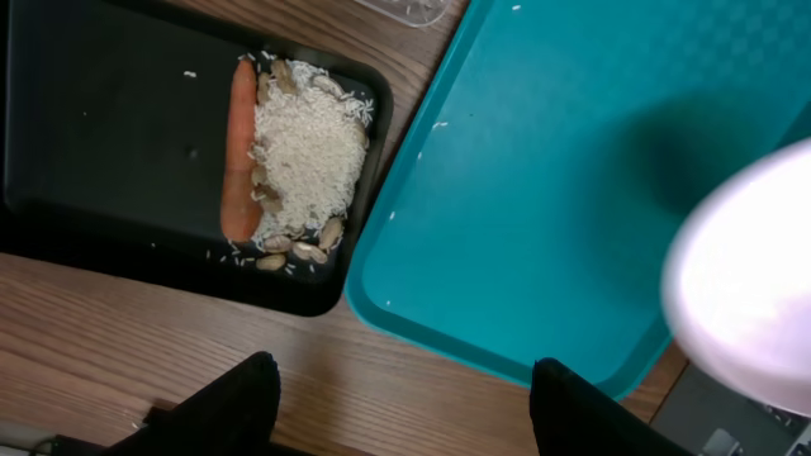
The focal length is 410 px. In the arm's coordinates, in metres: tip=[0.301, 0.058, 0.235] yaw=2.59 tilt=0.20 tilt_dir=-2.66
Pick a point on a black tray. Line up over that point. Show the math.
Black tray: at (114, 164)
Going straight down, the gripper lands at: (373, 188)
Gap right in the image ≈ -0.191 m
Gap up in the image ≈ 0.019 m
Image right, in the arm's axes = (cos(yaw), sin(yaw)) = (cos(2.59), sin(2.59)) = (-0.852, 0.524)
Image up, in the arm's axes = (-sin(yaw), cos(yaw)) = (-0.524, -0.852)
Move = gap right × image right + gap up × image up = -0.191 × (-0.852, 0.524) + 0.019 × (-0.524, -0.852) = (0.153, -0.116) m
Target = tip + move = (0.301, 0.058) + (0.153, -0.116) = (0.454, -0.058) m
Length of the move = √(0.153² + (-0.116)²) = 0.192 m
Lined up before the move (within 0.02 m)? 0.192 ≥ 0.02, so no
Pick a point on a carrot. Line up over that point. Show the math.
Carrot: at (241, 209)
Going straight down, the gripper lands at: (373, 188)
Gap right in the image ≈ -0.095 m
Gap up in the image ≈ -0.010 m
Image right, in the arm's axes = (cos(yaw), sin(yaw)) = (cos(2.59), sin(2.59)) = (-0.852, 0.524)
Image up, in the arm's axes = (-sin(yaw), cos(yaw)) = (-0.524, -0.852)
Move = gap right × image right + gap up × image up = -0.095 × (-0.852, 0.524) + (-0.010) × (-0.524, -0.852) = (0.086, -0.041) m
Target = tip + move = (0.301, 0.058) + (0.086, -0.041) = (0.387, 0.017) m
Length of the move = √(0.086² + (-0.041)²) = 0.095 m
Lined up before the move (within 0.02 m)? 0.095 ≥ 0.02, so no
